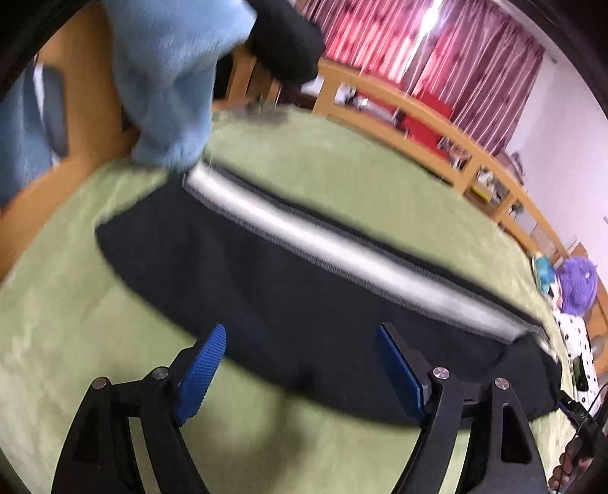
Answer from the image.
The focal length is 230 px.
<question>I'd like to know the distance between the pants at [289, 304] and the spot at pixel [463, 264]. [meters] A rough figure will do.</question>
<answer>0.44 m</answer>
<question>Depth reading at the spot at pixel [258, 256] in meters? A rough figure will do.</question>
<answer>0.26 m</answer>
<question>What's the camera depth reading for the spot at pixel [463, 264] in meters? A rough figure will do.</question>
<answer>0.44 m</answer>
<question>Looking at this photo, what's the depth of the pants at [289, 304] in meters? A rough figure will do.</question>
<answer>0.23 m</answer>
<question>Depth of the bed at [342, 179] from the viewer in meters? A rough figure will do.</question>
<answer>0.49 m</answer>
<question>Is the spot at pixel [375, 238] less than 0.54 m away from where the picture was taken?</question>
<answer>yes</answer>
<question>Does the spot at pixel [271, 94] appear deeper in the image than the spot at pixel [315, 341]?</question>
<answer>yes</answer>
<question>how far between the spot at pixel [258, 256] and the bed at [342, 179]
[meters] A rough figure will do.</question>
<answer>0.33 m</answer>
